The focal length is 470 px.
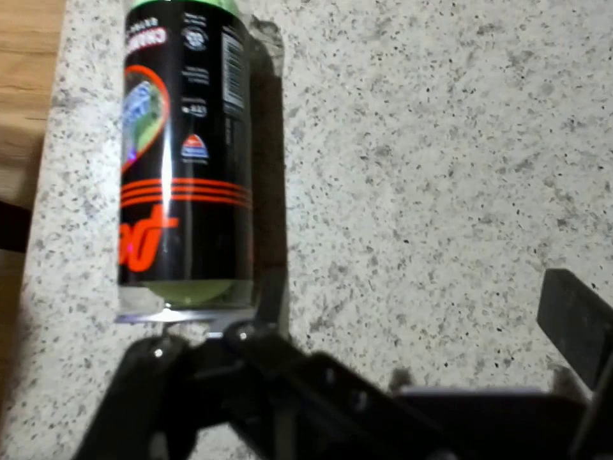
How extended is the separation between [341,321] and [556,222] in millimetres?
155

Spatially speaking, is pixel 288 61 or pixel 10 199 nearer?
pixel 288 61

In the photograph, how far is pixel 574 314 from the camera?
0.440 ft

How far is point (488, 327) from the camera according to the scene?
0.29 metres

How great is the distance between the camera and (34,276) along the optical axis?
30.6 cm

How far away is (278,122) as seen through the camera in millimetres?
318

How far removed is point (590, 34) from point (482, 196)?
0.14 m

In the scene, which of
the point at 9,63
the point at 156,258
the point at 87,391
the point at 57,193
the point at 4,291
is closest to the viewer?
the point at 156,258

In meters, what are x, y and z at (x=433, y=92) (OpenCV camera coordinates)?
(0.087, -0.094, 0.318)

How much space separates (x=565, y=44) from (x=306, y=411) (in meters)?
0.34

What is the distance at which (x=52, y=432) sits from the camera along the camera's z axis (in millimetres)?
290

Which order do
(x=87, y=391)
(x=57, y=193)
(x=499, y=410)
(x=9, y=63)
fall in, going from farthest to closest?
(x=9, y=63) → (x=57, y=193) → (x=87, y=391) → (x=499, y=410)

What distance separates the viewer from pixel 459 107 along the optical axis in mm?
315

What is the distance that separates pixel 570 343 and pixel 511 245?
172mm

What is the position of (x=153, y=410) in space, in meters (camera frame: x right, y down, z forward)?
(-0.029, 0.034, 0.089)

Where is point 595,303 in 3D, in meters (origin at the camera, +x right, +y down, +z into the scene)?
(0.080, 0.021, 0.127)

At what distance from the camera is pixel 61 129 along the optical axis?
322 millimetres

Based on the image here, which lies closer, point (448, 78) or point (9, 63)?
point (448, 78)

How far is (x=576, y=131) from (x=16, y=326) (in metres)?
0.39

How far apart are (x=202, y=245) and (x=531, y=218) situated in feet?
0.69

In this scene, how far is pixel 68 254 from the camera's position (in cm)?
30.7

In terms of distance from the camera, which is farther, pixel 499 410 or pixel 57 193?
pixel 57 193

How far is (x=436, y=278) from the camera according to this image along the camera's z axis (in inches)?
11.70
